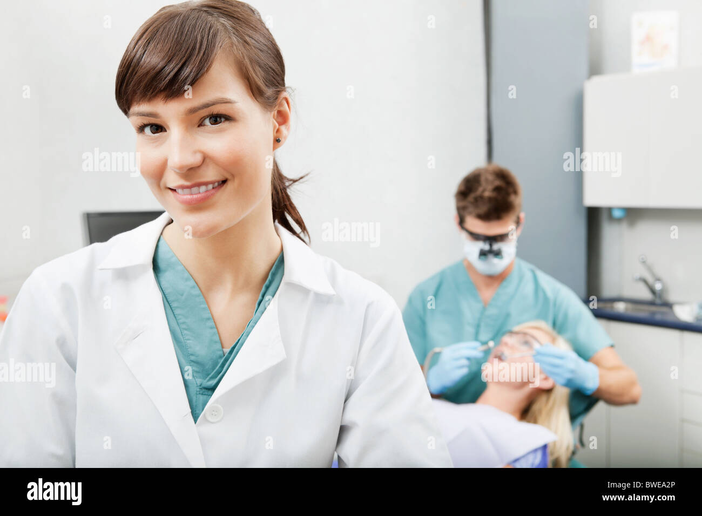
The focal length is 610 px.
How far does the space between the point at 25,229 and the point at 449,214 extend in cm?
116

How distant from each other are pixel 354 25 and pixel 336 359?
3.27 ft

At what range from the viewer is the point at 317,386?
854mm

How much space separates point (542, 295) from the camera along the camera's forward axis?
1806mm

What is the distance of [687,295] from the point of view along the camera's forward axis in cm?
234

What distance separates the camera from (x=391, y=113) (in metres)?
1.75

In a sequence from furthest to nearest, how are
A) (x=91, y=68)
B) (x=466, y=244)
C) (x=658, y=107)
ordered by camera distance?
(x=658, y=107) → (x=466, y=244) → (x=91, y=68)

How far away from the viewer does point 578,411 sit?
5.89 ft

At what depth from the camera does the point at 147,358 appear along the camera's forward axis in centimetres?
82

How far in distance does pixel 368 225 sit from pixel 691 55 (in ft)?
4.97

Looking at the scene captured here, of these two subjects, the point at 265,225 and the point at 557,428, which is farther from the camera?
the point at 557,428

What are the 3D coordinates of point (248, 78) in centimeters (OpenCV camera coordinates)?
(-13, -24, 80)

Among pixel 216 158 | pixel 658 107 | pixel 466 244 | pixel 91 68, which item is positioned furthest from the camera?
pixel 658 107

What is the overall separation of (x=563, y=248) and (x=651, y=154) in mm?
450

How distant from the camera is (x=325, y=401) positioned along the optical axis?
851 millimetres

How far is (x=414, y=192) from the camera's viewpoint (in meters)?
1.79

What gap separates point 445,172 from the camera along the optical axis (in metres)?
1.88

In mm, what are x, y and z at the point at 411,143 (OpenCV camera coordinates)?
(177, -332, 1780)

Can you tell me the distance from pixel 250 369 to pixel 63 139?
3.33 ft

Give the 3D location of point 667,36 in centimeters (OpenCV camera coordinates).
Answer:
(116, -81, 225)

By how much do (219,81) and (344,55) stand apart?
847 mm

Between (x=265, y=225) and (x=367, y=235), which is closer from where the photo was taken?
(x=265, y=225)
